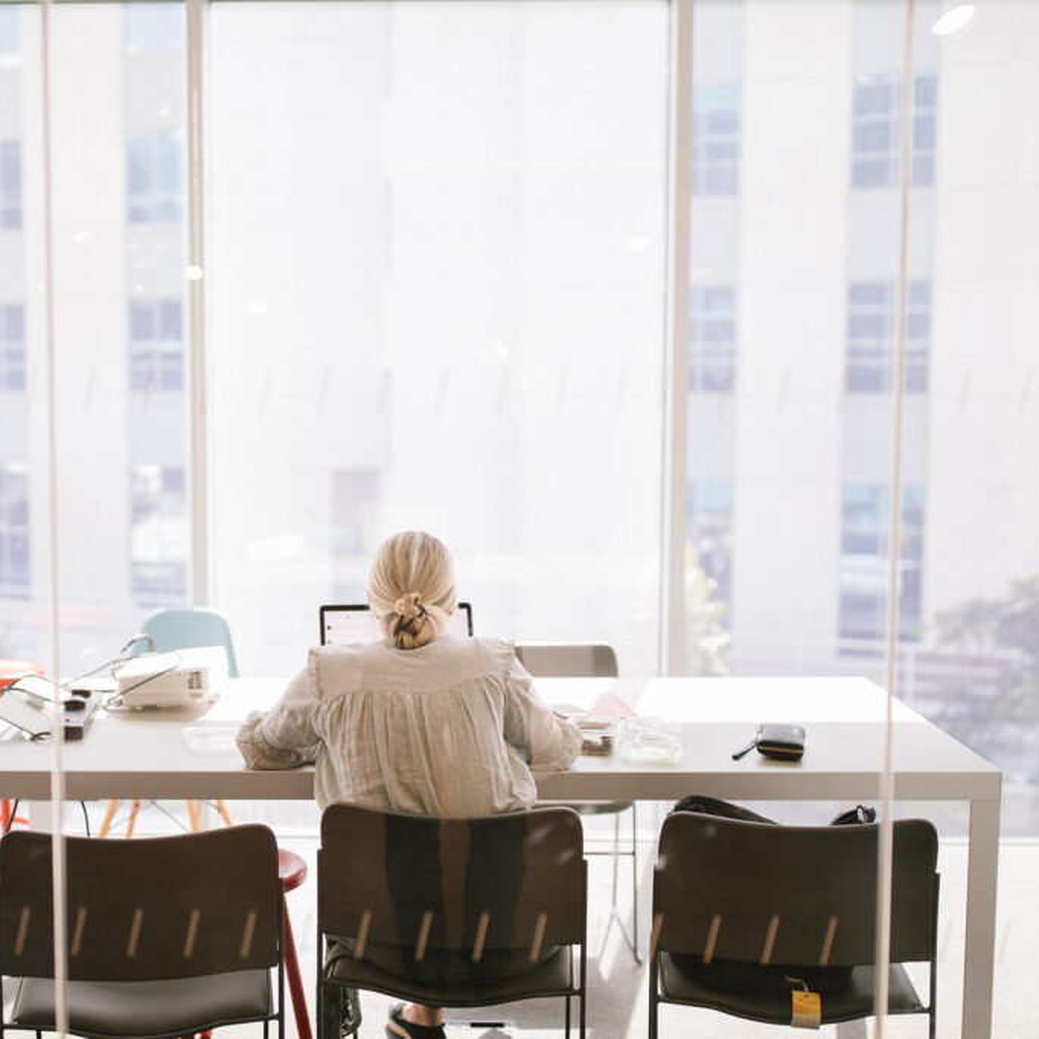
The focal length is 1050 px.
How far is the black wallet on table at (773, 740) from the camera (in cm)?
207.2
